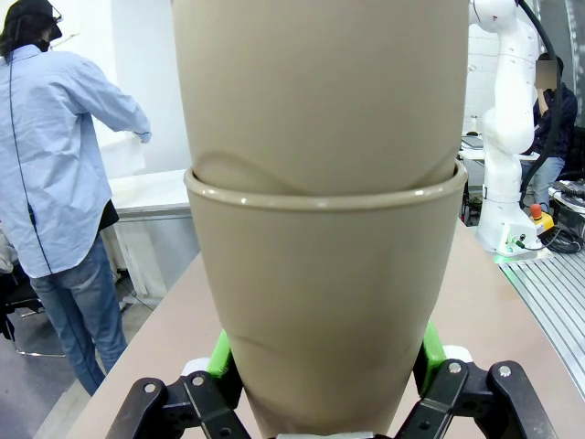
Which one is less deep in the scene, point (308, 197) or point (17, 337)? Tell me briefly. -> Point (308, 197), I think.
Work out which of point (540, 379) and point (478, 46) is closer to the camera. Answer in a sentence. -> Point (540, 379) is closer.
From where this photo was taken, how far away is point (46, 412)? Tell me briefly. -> Looks like 47in.
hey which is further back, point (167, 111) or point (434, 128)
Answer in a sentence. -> Point (167, 111) is further away.
